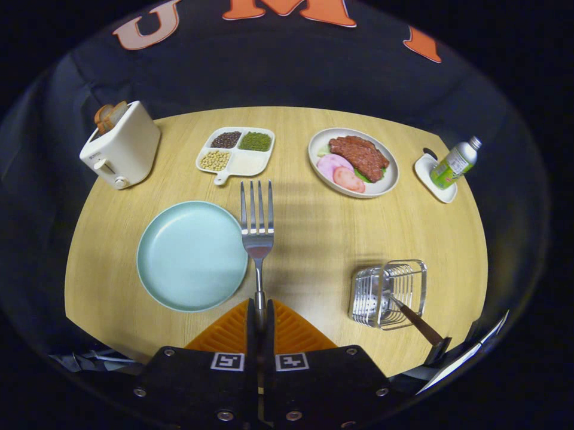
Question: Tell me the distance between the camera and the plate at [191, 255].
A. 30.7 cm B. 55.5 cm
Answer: A

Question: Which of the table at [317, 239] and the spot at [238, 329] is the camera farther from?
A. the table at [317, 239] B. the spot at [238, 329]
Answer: A

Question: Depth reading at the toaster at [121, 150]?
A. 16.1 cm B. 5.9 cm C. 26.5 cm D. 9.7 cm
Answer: C

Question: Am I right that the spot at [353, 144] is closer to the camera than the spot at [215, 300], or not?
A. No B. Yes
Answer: A

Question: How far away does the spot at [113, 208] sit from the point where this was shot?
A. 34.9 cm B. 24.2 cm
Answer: A

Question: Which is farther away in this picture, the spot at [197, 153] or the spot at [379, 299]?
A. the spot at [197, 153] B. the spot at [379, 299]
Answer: A

